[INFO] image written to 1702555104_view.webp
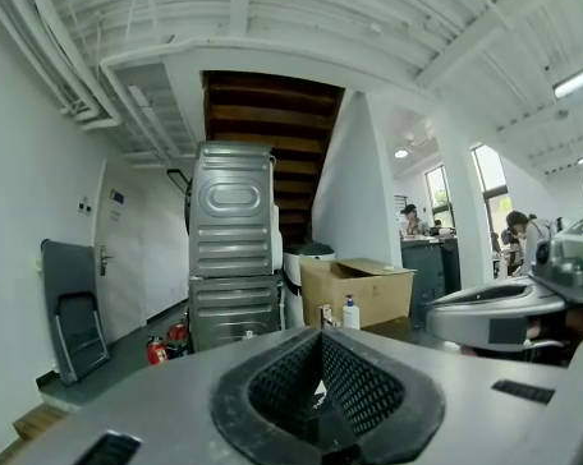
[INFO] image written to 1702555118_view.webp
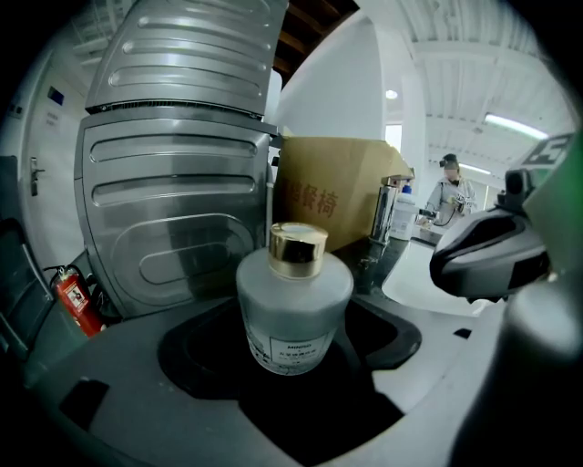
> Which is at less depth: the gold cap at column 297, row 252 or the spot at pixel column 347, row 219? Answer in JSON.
{"answer": "gold cap at column 297, row 252"}
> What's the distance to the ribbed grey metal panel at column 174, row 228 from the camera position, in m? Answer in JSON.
{"answer_m": 0.26}
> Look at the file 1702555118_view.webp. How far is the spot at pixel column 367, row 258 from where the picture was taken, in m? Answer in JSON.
{"answer_m": 0.26}
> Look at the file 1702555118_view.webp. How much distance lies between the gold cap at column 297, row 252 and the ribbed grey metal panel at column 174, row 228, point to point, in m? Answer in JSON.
{"answer_m": 0.35}
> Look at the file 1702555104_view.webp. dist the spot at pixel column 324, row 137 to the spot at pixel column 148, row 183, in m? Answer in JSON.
{"answer_m": 2.68}
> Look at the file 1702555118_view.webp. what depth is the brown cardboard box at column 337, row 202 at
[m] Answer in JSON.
{"answer_m": 0.44}
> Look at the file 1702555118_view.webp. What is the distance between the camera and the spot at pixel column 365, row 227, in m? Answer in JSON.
{"answer_m": 0.40}
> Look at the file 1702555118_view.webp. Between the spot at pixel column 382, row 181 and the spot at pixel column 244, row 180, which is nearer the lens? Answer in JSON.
{"answer": "spot at pixel column 382, row 181"}
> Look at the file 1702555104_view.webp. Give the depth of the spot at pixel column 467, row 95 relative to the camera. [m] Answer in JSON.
{"answer_m": 1.33}
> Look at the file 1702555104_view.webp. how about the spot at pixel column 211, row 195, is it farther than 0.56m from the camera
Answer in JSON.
{"answer": true}
